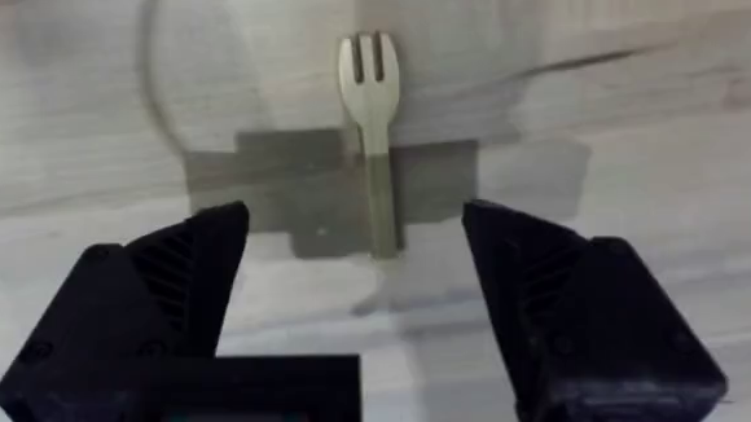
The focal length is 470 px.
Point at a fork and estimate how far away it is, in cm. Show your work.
Location: (373, 124)
Opposite edges: (366, 33), (378, 258)
Span in pixels = √((378 − 366)² + (258 − 33)²) = 225 px
True span ≈ 11.0 cm
Depth = focal length × true span / span in pixels = 470 × 11.0 / 225 = 23.0 cm
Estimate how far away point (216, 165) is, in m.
0.22
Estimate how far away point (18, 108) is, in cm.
20.4
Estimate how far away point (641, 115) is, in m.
0.22
